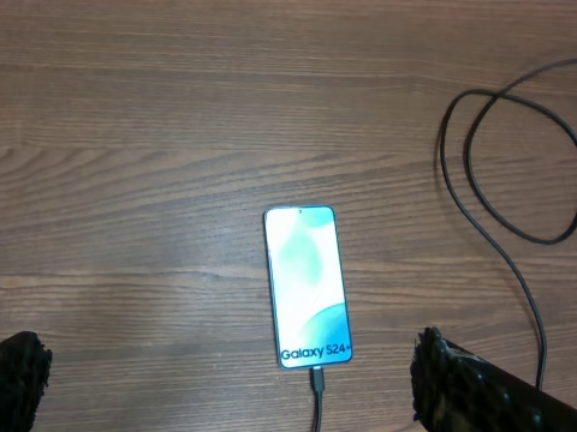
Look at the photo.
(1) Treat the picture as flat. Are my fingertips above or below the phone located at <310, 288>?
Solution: below
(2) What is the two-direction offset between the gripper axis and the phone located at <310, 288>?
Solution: 7.5 centimeters to the right / 16.3 centimeters down
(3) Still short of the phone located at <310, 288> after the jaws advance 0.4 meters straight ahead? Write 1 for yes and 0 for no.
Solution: 0
